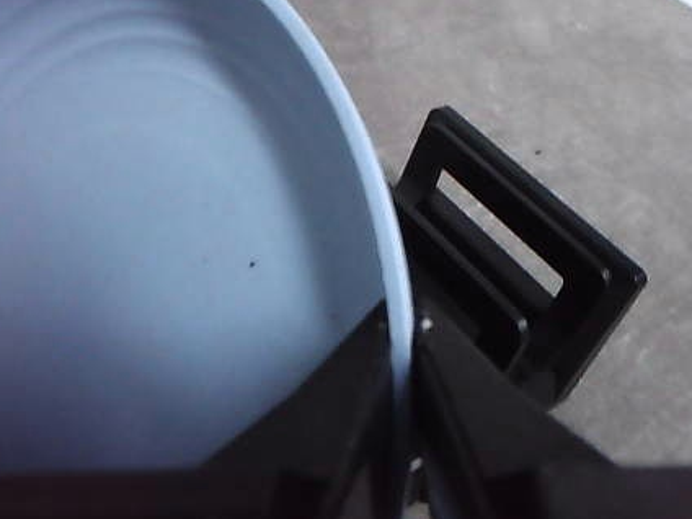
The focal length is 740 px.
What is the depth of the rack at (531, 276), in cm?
32.6
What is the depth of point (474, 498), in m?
0.078
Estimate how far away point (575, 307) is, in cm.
29.0
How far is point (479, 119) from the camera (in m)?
0.482
